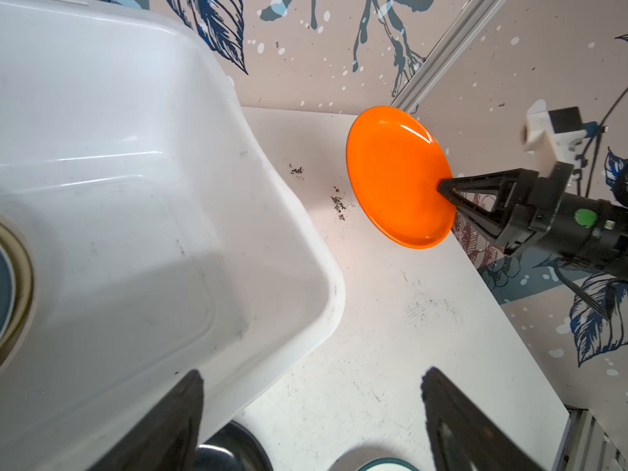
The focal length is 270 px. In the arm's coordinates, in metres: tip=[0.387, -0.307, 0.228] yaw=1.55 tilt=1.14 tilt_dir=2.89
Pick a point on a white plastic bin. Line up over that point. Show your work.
White plastic bin: at (92, 128)
Where the gripper would land: (252, 400)
Gap right in the picture: about -0.175 m
Gap up in the picture: about 0.235 m
Picture right, in the arm's axes = (cos(yaw), sin(yaw)) = (cos(1.55), sin(1.55)) = (0.021, 1.000)
Picture up, in the arm's axes = (-sin(yaw), cos(yaw)) = (-1.000, 0.021)
Move = gap right * picture right + gap up * picture up = -0.175 * (0.021, 1.000) + 0.235 * (-1.000, 0.021) = (-0.239, -0.170) m
New position = tip + move = (0.387, -0.307) + (-0.239, -0.170) = (0.148, -0.477) m
Distance to move = sqrt((-0.239)^2 + (-0.170)^2) = 0.293 m
Lined up to begin with (within 0.02 m)? 0.293 >= 0.02, so no
